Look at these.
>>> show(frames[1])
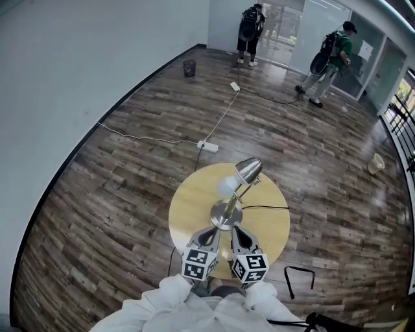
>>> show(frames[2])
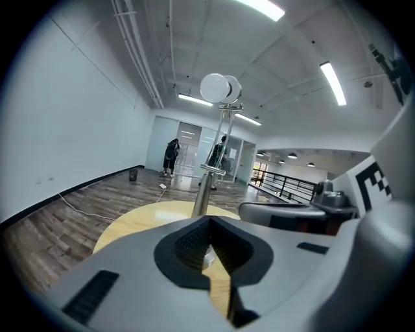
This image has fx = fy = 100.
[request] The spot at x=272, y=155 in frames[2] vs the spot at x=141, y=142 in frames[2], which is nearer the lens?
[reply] the spot at x=141, y=142 in frames[2]
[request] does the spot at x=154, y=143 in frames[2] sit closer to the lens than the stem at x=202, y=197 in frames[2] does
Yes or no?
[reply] no
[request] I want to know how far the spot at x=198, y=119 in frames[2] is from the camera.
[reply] about 4.36 metres
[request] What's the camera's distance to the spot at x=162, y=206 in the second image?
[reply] about 0.45 metres
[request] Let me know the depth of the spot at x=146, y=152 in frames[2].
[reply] about 3.96 metres
